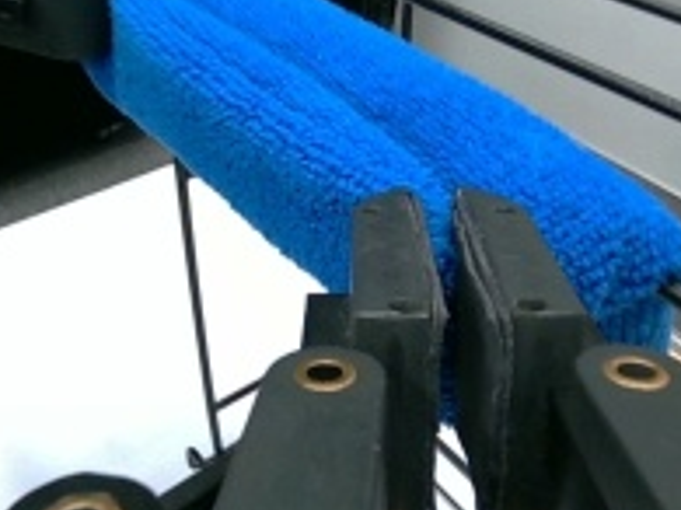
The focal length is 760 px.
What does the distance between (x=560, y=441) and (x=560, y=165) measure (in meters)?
0.049

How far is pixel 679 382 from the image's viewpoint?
0.068m

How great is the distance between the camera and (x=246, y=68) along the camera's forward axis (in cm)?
15.9

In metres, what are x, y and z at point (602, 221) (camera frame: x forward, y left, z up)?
(0.097, -0.034, 0.004)

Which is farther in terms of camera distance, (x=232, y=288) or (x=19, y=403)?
(x=232, y=288)

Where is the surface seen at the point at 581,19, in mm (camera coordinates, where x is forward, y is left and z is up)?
(1500, -491, 481)

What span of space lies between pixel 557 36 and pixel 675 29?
269mm

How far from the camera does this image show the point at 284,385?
2.68 inches

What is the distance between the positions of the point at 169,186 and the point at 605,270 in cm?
53.0

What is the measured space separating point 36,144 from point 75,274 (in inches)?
47.78

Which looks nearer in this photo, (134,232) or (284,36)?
(284,36)

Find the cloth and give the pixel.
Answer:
(396, 134)

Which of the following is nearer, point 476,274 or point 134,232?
point 476,274

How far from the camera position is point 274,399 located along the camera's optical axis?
0.066m

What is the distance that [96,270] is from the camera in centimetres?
52.0

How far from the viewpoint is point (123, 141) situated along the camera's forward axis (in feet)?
5.856

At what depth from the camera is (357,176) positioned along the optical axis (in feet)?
0.392

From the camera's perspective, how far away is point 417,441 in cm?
7.9
